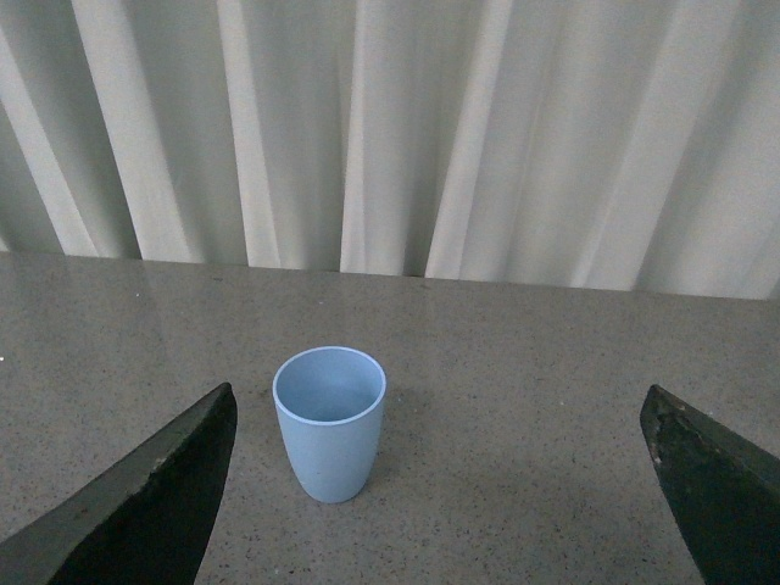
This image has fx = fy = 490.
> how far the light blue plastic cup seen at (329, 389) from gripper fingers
29.8 cm
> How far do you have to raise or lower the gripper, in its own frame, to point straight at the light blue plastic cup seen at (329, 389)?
down 18.8 cm
